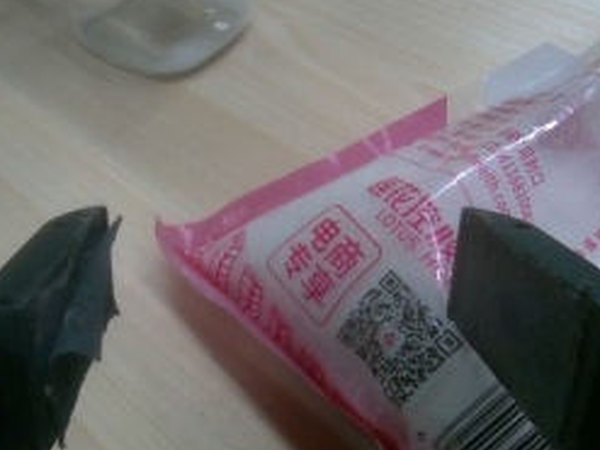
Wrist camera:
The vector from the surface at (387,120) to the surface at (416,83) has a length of 3 centimetres.
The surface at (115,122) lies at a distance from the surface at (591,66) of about 16 centimetres.
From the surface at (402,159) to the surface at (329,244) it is 3 centimetres.
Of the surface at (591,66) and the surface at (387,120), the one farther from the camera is the surface at (387,120).
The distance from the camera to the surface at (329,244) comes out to 13 centimetres.
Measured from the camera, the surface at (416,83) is 23 centimetres away.
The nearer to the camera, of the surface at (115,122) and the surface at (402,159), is the surface at (402,159).
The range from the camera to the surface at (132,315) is 16 centimetres.
